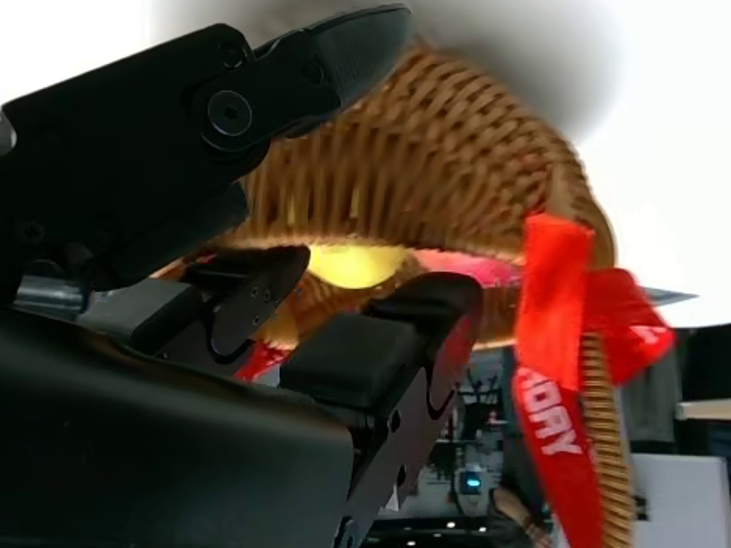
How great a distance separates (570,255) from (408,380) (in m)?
0.054

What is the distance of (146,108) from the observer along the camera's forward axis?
0.246ft

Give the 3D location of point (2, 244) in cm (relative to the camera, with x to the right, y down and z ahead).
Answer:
(-4.1, -0.3, 6.8)

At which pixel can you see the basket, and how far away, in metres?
(439, 161), 0.155 metres

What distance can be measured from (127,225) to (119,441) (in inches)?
1.08

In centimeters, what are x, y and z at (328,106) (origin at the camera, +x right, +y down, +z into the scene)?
(-0.5, -2.5, 9.1)

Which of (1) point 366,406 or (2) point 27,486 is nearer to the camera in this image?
(2) point 27,486

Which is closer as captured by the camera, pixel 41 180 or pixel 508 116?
pixel 41 180

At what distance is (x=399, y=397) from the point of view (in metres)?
0.108

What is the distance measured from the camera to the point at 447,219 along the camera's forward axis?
16.2 cm

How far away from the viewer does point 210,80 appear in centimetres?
8.0

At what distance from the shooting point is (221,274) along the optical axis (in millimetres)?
126

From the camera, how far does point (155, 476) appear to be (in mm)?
62

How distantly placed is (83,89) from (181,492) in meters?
0.048

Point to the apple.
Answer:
[353,266]

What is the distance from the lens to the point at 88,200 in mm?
72

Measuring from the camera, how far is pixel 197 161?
0.079m

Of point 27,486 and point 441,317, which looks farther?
point 441,317

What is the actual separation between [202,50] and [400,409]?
2.60 inches
